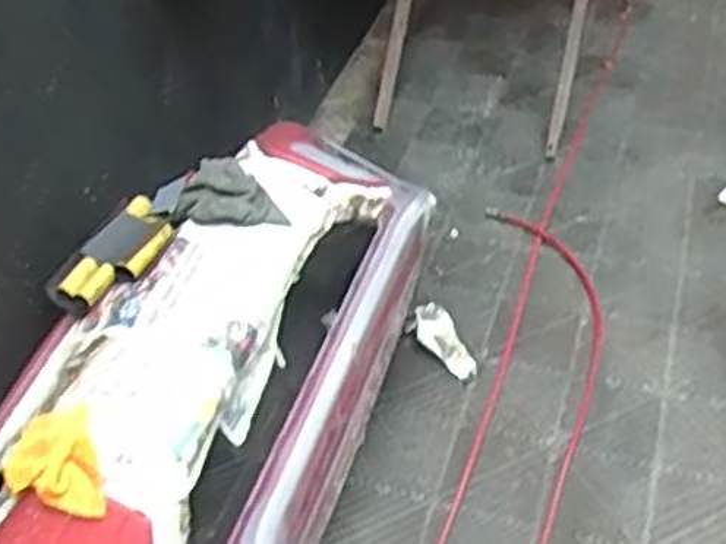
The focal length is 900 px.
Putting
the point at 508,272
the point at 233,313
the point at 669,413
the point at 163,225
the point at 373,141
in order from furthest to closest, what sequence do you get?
1. the point at 373,141
2. the point at 508,272
3. the point at 669,413
4. the point at 163,225
5. the point at 233,313

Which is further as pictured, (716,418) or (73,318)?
(716,418)

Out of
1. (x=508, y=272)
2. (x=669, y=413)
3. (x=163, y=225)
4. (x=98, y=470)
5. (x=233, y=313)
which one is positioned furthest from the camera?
(x=508, y=272)

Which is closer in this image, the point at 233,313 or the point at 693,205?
the point at 233,313

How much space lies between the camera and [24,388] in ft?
4.781

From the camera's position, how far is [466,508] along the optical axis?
1723 millimetres

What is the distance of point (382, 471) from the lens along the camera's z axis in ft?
5.865

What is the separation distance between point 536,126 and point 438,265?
0.622 meters

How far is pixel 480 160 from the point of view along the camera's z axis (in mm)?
2506

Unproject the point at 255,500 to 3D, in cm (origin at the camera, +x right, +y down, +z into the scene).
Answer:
(-15.4, 32.8, 127.8)

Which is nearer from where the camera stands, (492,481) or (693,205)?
(492,481)

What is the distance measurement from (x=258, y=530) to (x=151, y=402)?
0.932 feet

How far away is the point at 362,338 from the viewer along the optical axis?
4.999ft

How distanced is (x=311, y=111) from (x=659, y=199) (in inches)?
40.49

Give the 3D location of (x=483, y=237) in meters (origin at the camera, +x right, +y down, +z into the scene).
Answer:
(0.297, -0.085, 2.219)

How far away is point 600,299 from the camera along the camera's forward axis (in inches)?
81.72

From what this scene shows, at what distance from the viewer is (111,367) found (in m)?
1.396

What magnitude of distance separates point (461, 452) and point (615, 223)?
782 mm

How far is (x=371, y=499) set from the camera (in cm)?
176.3

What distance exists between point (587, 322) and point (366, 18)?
1320 millimetres

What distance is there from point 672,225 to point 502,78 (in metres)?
0.733

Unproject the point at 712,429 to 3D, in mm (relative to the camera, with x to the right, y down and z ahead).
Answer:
(687, 310, 1798)

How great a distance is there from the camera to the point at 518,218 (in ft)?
7.474
